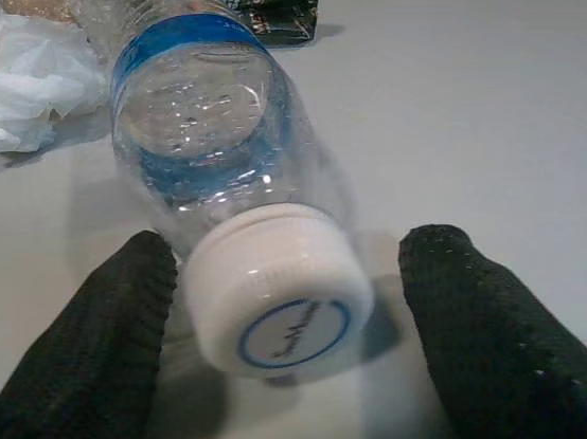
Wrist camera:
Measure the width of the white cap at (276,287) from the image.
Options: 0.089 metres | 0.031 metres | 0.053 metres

0.031 metres

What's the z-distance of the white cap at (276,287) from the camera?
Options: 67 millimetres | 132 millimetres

67 millimetres

